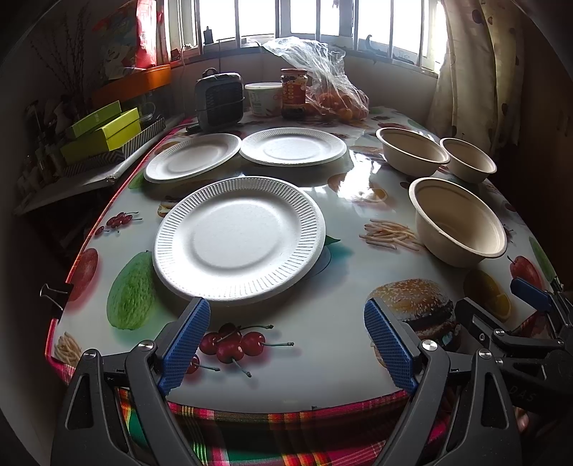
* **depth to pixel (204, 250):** 0.205 metres
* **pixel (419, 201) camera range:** 0.212 metres
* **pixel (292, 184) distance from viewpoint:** 0.280 metres
